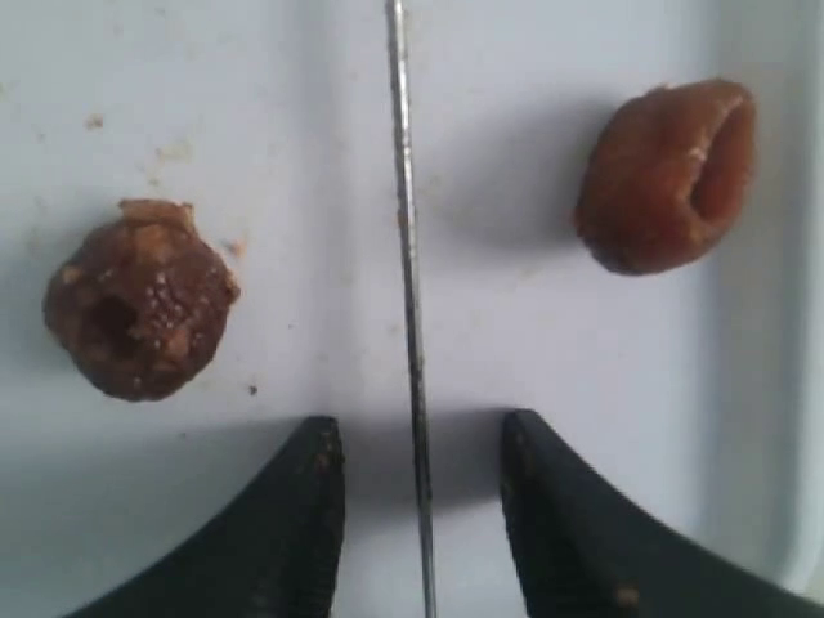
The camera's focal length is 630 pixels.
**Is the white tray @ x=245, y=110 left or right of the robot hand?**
Relative to my fingers, the white tray @ x=245, y=110 is on my left.

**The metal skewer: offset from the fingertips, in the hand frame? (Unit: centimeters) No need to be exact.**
Your fingertips get to the metal skewer if you move the hand 0cm to the left, 7cm up and 0cm forward.

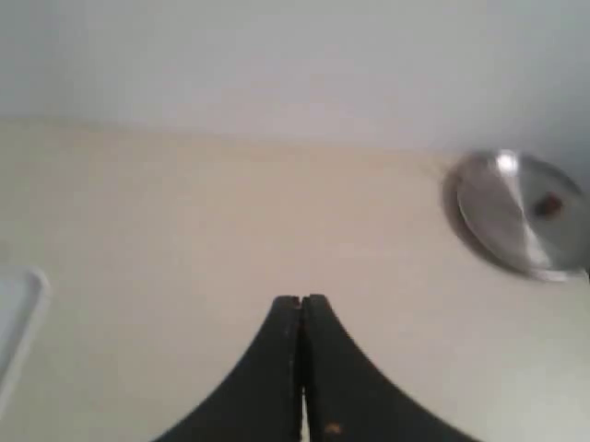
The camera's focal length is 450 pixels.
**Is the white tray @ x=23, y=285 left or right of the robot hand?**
Relative to my fingers, the white tray is on my left.

